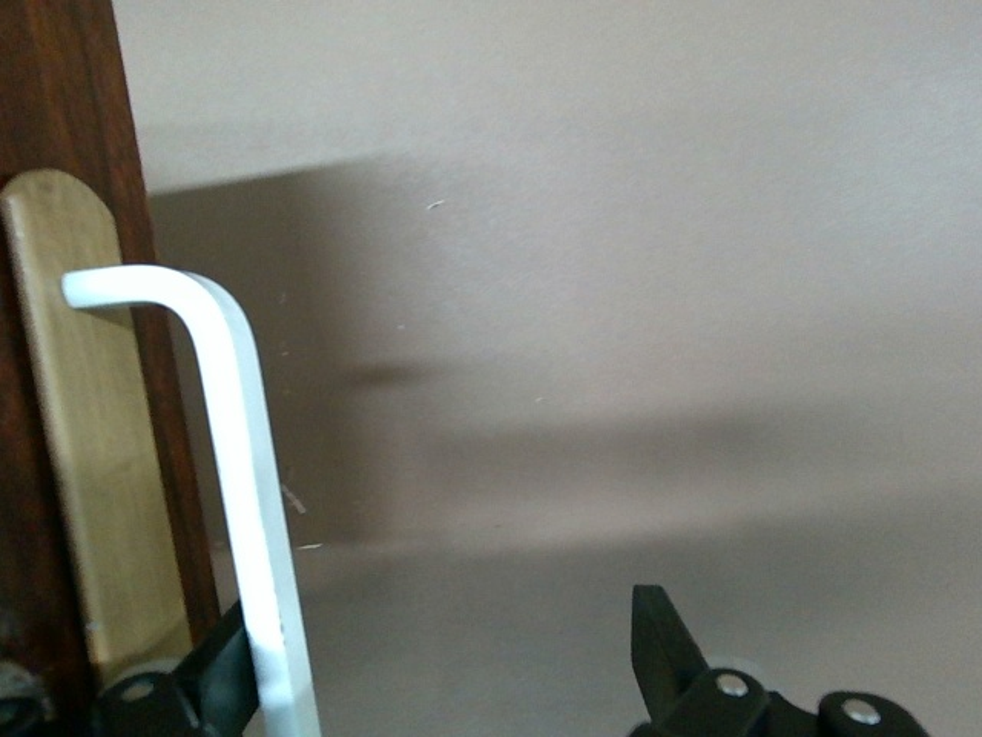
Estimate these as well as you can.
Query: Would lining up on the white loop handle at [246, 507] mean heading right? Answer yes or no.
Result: No.
